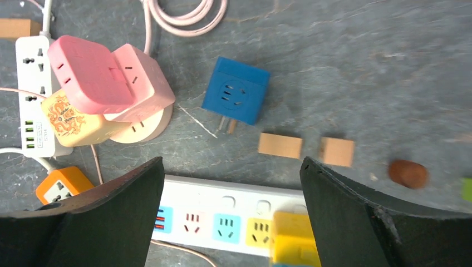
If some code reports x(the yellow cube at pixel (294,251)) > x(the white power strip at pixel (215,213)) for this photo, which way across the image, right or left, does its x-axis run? Right
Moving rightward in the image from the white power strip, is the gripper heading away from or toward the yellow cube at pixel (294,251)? Toward
